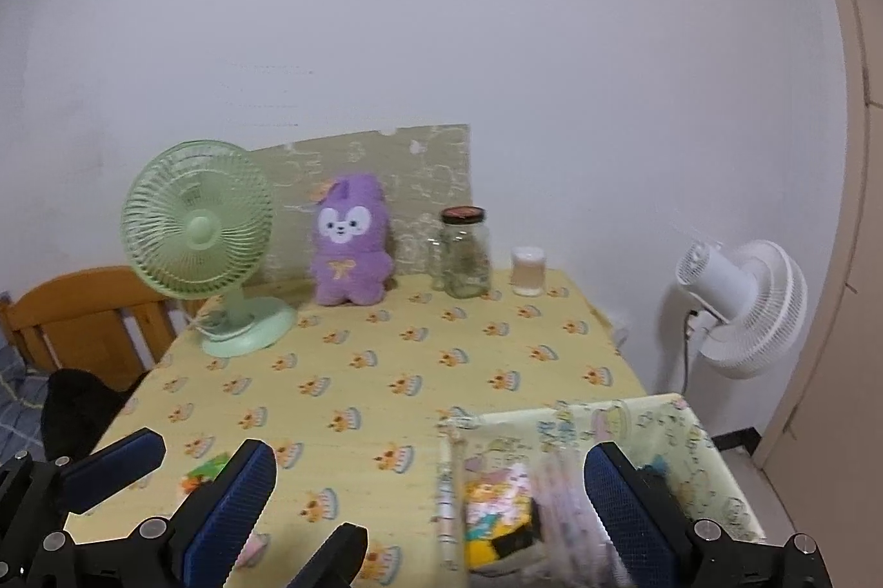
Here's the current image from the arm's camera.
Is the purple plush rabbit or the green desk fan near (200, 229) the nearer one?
green desk fan
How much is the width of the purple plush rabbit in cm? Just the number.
12.6
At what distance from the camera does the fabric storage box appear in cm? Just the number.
20.9
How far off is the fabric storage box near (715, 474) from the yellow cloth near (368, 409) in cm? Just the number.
35.5
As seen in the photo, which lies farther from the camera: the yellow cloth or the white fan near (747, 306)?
white fan
